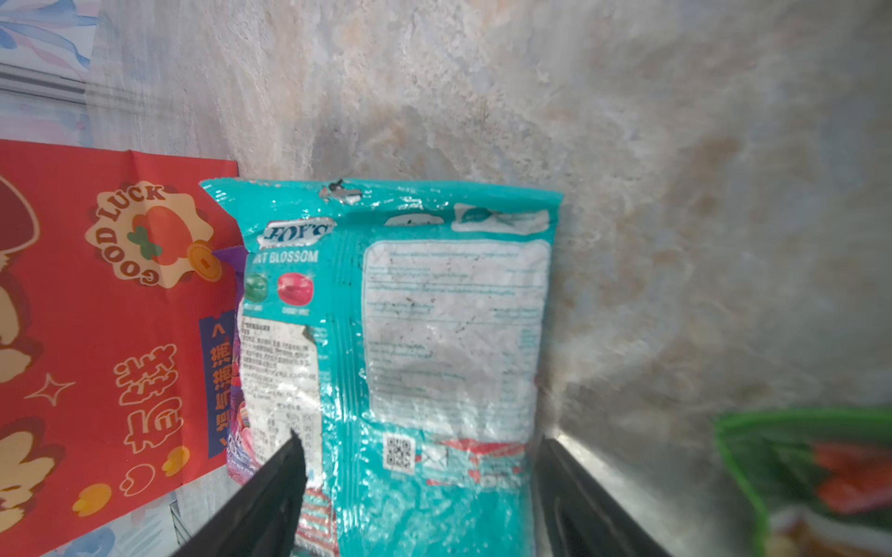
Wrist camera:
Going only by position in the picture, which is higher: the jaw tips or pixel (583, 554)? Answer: The jaw tips
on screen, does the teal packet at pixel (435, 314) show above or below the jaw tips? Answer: Above
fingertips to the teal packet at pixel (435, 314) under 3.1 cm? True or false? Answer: False
